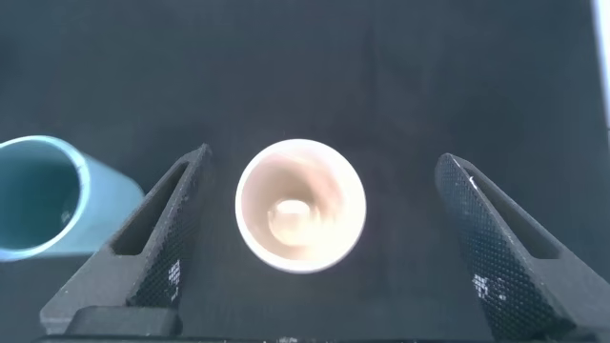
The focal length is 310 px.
how far apart the cream cup at <300, 206> and the teal cup at <39, 194> I'd say 202 millimetres.
From this vantage point, how far off is pixel <570, 199>? 306 millimetres or so.
What's the distance from my viewpoint to the teal cup at <39, 194>? The depth is 228 millimetres.
